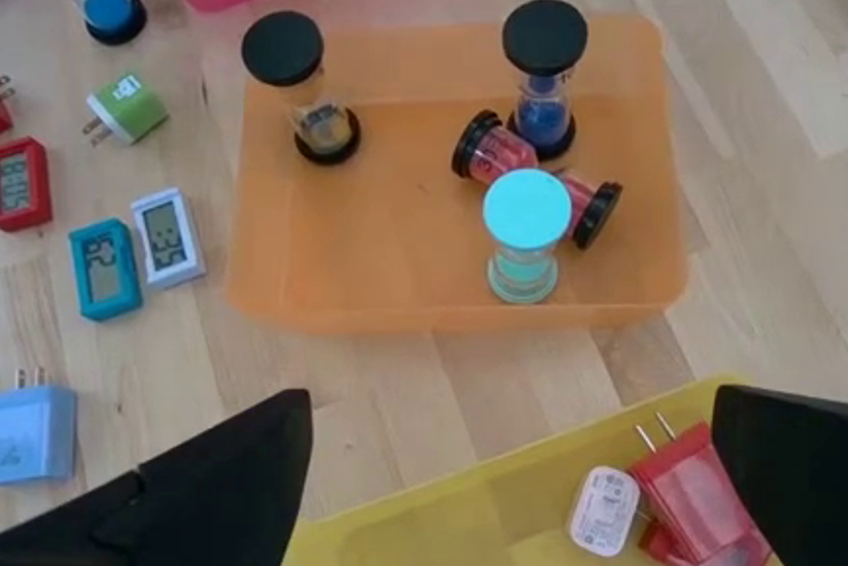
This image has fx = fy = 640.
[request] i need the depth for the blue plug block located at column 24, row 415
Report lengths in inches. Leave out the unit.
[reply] 15
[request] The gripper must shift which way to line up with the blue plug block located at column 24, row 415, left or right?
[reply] left
